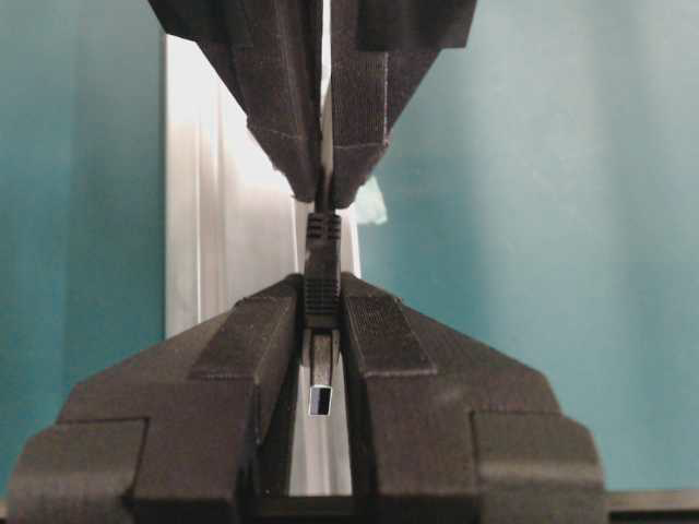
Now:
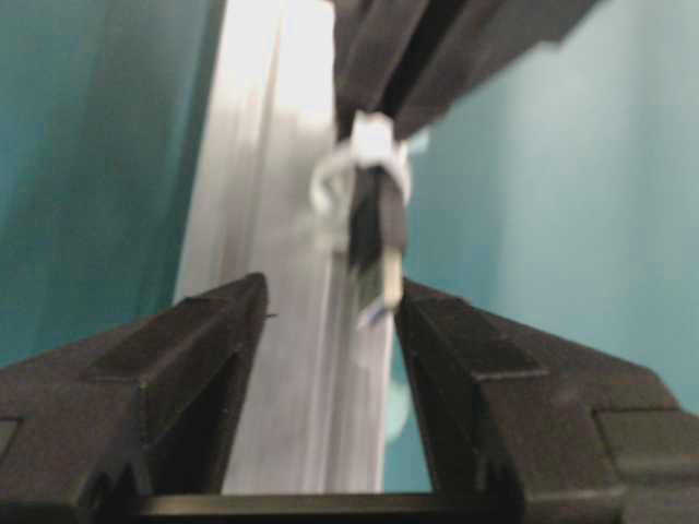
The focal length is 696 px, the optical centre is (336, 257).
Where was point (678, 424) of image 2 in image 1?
on the gripper
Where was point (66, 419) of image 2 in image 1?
on the gripper
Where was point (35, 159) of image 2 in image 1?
out of view
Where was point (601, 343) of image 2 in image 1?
out of view
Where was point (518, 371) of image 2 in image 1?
on the gripper
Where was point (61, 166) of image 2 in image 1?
out of view
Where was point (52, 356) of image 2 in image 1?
on the gripper
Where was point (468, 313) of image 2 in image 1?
on the gripper
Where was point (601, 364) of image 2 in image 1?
on the gripper
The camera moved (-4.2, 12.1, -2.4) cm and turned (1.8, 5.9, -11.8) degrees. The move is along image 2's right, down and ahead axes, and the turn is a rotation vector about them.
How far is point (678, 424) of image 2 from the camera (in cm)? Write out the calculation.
Match in image 1: it moves with the camera, so can't triangulate
Depth ≈ 7.6 cm
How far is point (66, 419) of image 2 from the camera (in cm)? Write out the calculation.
Match in image 1: it moves with the camera, so can't triangulate
Depth ≈ 7.8 cm
